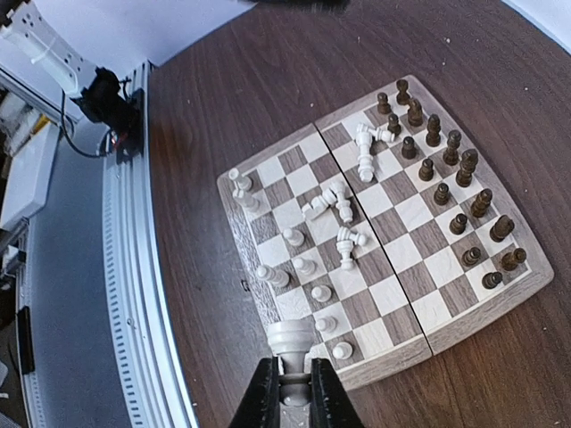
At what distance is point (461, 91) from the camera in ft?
1.080

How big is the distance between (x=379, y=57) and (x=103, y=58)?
0.642 metres

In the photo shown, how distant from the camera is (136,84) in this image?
621 mm

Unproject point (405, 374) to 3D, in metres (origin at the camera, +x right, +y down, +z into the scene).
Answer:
(0.113, 0.159, 0.251)

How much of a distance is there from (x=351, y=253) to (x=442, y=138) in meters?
0.161

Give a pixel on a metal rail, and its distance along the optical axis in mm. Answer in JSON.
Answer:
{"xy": [135, 268], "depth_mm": 415}

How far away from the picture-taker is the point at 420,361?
0.231 metres

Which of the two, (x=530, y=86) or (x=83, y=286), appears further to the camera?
(x=83, y=286)

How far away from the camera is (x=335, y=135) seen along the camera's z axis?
342 mm

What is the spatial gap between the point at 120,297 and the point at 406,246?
0.409 m

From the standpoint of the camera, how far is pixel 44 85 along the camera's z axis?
551mm

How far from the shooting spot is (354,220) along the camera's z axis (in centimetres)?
29.9

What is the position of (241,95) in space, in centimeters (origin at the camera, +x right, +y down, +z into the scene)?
(-7.9, -18.7, 46.1)

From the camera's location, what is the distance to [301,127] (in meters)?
0.396

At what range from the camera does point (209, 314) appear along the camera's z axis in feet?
1.143

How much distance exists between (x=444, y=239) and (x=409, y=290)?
5.9 cm

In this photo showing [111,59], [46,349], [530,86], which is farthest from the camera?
[111,59]

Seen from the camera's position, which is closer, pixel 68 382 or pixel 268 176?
pixel 268 176
